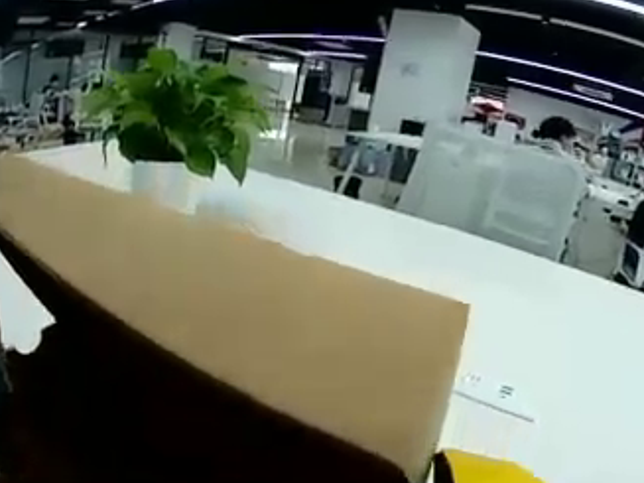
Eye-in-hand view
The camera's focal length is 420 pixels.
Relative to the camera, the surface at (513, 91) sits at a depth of 508.2 cm.
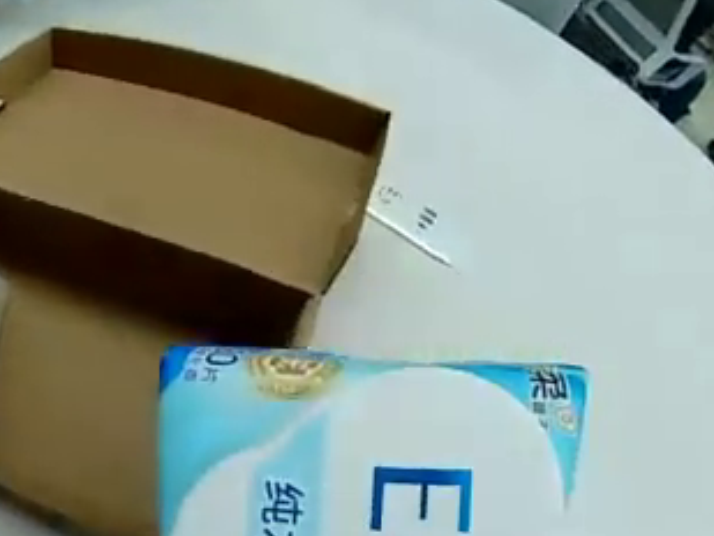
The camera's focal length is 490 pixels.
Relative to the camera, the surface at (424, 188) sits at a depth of 44.6 cm.
